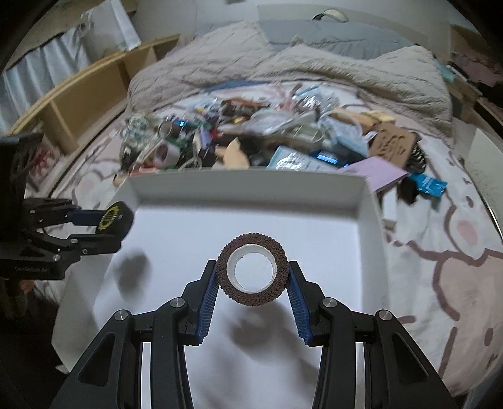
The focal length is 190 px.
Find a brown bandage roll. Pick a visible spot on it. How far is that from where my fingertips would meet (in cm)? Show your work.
Where the fingertips would meet: at (255, 270), depth ≈ 12.9 cm
Brown bandage roll: at (259, 243), depth ≈ 11.4 cm
Forward = object depth - fingertip depth = 11.4 - 12.9 = -1.5 cm
Right of the fingertips ≈ 0.2 cm
Down from the fingertips ≈ -2.1 cm
Total distance = √(forward² + right² + down²) = √((-1.5)² + 0.2² + (-2.1)²) = 2.6 cm
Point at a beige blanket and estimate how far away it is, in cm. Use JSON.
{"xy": [198, 67], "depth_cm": 55.0}
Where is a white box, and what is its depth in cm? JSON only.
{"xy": [252, 360], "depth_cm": 13.0}
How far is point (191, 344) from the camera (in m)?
0.065
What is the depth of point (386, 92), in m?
0.343
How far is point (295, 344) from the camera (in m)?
0.134
